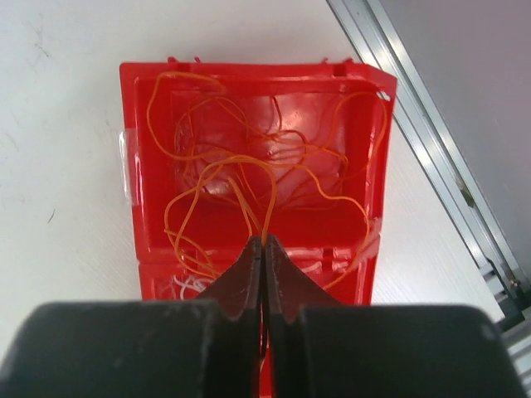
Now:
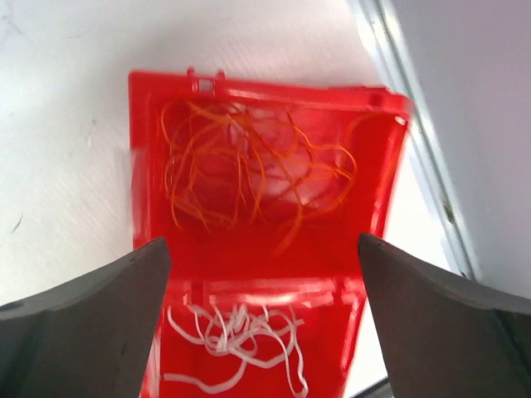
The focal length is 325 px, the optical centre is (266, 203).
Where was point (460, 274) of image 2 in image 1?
[486, 261]
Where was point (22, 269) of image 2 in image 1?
[56, 256]
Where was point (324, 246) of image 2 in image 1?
[319, 224]
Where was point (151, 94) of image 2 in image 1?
[135, 80]
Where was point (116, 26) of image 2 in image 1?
[123, 39]
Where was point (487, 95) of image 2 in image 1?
[478, 64]
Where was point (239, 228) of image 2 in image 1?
[239, 212]
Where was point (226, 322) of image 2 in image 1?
hidden
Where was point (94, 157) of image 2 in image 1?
[111, 153]
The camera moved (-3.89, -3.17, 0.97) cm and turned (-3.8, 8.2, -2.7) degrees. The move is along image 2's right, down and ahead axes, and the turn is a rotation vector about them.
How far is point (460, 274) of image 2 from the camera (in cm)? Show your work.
Match in image 1: (486, 261)
Lens distortion: small
With the camera's turn undone = (486, 261) rotated by (3.8, -8.2, 2.7) degrees = (420, 244)
Shift in x = 420 - 460 = -40 px
Pixels from centre = 420 - 266 = 154 px
Depth = (focal length * move right - pixels from centre * move ahead) / shift = (325 * (-3.89) - 154 * 0.97) / (-40) = (-1264.25 - 149.38) / (-40) = -1413.63 / (-40) = 35.3 cm
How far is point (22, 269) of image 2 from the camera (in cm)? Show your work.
Match in image 1: (56, 256)
Lens distortion: small
With the camera's turn undone = (56, 256) rotated by (3.8, -8.2, 2.7) degrees = (-17, 227)
Shift in y = 227 - 269 = -42 px
Pixels from centre = 227 - 203 = 24 px
Depth = (focal length * move down - pixels from centre * move ahead) / shift = (325 * (-3.17) - 24 * 0.97) / (-42) = (-1030.25 - 23.28) / (-42) = -1053.53 / (-42) = 25.1 cm
